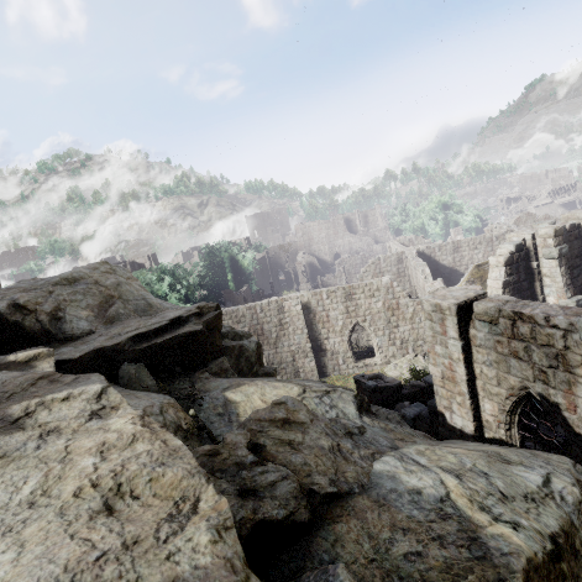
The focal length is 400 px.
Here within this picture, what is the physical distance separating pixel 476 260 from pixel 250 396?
33.1 meters

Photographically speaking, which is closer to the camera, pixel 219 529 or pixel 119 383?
pixel 219 529

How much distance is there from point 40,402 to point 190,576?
10.8ft

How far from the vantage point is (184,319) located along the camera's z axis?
12161 mm

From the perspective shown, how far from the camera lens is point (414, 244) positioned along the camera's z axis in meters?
46.4

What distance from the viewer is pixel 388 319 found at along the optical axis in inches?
1130

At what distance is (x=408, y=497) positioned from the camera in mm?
5174

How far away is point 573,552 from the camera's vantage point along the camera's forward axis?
4.72 meters

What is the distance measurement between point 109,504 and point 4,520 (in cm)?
72

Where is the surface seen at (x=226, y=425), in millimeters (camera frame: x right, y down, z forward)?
(-1286, 2623, 8057)

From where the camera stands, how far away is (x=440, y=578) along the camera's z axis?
417 cm

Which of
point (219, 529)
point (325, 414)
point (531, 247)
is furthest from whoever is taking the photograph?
point (531, 247)

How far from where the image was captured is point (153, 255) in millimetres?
61578

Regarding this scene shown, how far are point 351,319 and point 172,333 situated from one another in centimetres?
1933

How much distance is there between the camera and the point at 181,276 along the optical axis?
141 feet

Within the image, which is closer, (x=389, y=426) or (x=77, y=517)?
(x=77, y=517)

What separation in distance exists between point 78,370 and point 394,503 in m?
7.50

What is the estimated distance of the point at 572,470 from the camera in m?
6.04

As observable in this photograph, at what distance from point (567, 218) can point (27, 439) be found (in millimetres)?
25004

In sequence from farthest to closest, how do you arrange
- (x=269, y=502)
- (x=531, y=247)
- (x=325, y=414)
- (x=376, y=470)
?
(x=531, y=247) → (x=325, y=414) → (x=376, y=470) → (x=269, y=502)

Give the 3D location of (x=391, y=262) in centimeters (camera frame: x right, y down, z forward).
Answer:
(930, -280, 3728)

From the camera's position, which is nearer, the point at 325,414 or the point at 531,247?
the point at 325,414

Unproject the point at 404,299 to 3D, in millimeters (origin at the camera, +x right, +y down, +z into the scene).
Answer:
(7918, 490, 28209)
